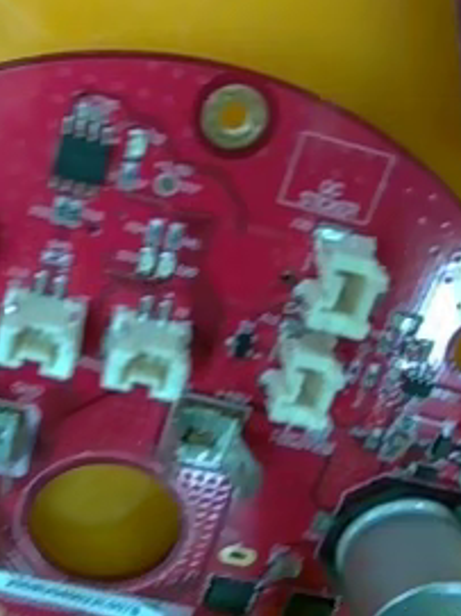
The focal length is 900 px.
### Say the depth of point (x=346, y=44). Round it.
0.10 meters

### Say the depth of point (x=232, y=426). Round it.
0.10 meters

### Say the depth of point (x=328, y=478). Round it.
0.10 meters

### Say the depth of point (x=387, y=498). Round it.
0.10 meters

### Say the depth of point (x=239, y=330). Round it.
0.09 meters

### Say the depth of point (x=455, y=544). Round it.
0.10 meters

